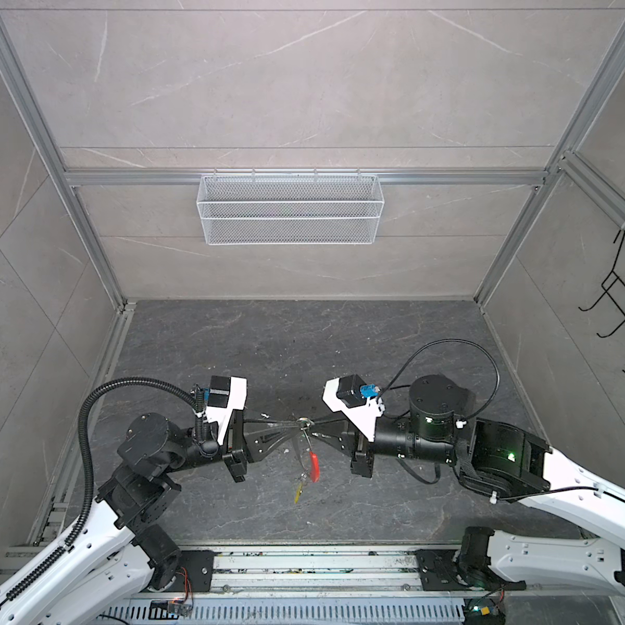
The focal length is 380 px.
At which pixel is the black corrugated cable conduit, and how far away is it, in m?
(128, 381), 0.428 m
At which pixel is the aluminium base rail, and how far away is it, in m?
(238, 569), 0.764 m
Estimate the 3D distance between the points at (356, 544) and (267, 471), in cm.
24.1
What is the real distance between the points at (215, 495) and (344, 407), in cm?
51.9
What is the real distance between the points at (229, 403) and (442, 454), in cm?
27.1
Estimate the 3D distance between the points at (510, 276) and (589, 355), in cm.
37.6
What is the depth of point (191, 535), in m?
0.797
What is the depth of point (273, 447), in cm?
54.4
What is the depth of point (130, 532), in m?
0.493
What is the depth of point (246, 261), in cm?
115.8
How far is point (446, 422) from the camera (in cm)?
42.4
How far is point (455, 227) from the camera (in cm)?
106.5
